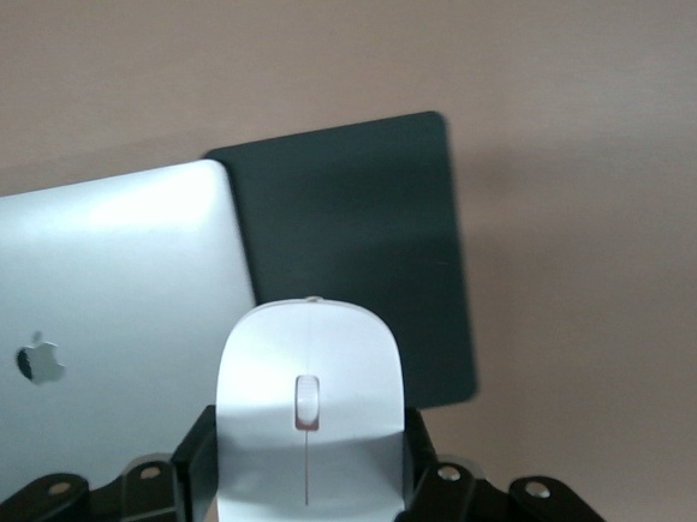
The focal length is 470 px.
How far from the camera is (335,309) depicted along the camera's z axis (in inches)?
5.41

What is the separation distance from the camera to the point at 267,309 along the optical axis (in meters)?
0.137

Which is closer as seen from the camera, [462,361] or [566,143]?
[566,143]

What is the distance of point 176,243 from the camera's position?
0.297m

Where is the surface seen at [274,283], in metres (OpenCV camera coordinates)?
(-0.051, 0.016, 0.317)

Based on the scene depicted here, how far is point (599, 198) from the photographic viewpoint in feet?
1.056

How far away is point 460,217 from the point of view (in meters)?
0.318

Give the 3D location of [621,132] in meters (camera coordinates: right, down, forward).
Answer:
(0.183, -0.086, 0.314)

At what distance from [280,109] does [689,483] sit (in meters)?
0.423

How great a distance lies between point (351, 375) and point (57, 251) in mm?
250

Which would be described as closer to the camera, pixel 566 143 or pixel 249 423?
pixel 249 423

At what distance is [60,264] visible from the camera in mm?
295

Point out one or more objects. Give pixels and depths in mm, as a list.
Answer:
- mat (349,227): 313 mm
- white mouse (310,395): 132 mm
- laptop (84,322): 303 mm

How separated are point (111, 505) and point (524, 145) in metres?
0.300

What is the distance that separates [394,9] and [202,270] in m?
0.205

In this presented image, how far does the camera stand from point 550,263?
0.328 m

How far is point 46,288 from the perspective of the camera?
0.297 meters

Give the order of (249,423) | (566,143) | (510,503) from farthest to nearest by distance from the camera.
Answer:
(566,143)
(249,423)
(510,503)
